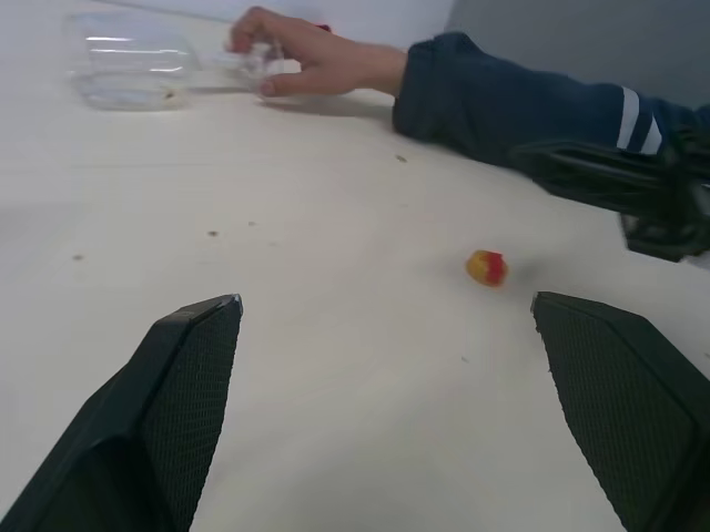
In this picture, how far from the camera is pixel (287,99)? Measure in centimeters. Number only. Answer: 50.1
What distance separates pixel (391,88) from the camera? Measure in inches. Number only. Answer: 18.4
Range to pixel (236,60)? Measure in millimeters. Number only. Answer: 454
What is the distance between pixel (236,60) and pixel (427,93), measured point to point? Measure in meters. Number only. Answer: 0.203
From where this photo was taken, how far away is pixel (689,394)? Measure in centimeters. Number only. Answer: 6.2
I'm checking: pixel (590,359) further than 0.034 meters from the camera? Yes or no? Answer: Yes.
